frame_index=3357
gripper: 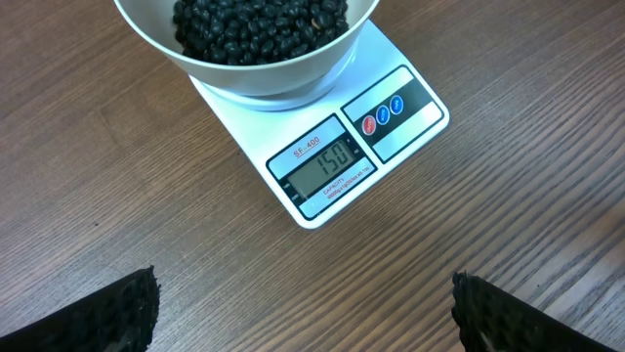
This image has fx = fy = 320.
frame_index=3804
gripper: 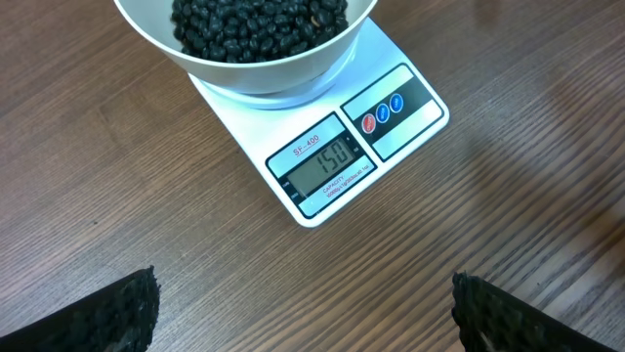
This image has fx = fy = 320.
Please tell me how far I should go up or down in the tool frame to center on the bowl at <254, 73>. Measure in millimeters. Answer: 47 millimetres up
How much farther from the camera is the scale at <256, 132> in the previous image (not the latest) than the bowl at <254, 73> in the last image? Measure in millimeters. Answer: 69 millimetres
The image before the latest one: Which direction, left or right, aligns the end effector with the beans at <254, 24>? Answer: left
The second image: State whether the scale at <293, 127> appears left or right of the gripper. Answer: left
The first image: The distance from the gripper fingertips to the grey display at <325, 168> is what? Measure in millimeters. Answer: 151 millimetres
